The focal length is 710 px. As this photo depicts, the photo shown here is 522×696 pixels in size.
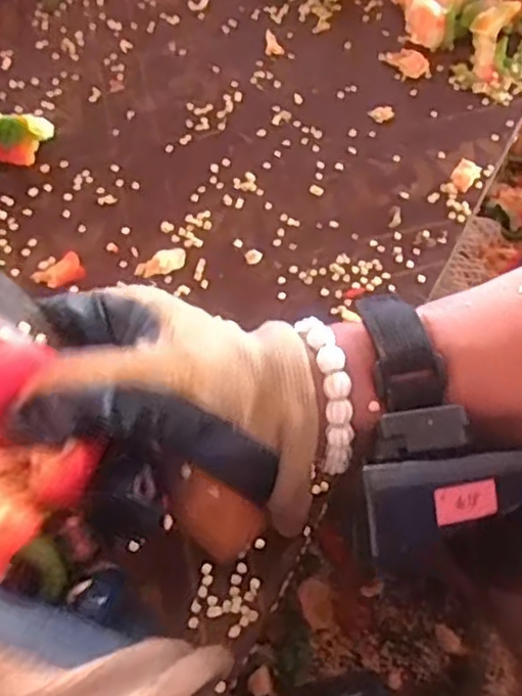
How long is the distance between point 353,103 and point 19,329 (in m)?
0.266

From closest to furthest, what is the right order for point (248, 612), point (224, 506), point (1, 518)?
point (1, 518), point (224, 506), point (248, 612)

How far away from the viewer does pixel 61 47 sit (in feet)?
1.550

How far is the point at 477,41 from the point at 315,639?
527 mm

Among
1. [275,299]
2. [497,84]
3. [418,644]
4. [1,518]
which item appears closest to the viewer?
[1,518]

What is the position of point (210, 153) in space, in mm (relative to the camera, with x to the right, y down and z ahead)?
(-30, -118, 432)

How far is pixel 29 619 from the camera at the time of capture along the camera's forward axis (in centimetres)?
23.5

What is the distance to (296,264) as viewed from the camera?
15.68 inches

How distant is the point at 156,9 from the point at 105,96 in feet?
0.271

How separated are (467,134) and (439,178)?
3.9cm

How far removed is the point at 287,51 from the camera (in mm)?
463

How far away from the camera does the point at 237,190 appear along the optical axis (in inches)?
16.53

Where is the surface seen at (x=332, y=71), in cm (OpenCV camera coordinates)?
(4.7, -18.1, 45.4)

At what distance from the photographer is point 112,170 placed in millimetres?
429

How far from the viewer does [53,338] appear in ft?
0.931

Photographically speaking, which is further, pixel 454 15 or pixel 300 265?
pixel 454 15

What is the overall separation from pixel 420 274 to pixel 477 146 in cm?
10.0

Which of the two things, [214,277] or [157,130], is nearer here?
[214,277]

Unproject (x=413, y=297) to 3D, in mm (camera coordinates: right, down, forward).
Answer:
(84, -28, 386)

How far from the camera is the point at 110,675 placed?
0.724ft

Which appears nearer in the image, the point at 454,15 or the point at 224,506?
the point at 224,506

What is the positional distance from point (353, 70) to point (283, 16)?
6.8cm

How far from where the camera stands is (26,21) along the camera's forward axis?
0.485m
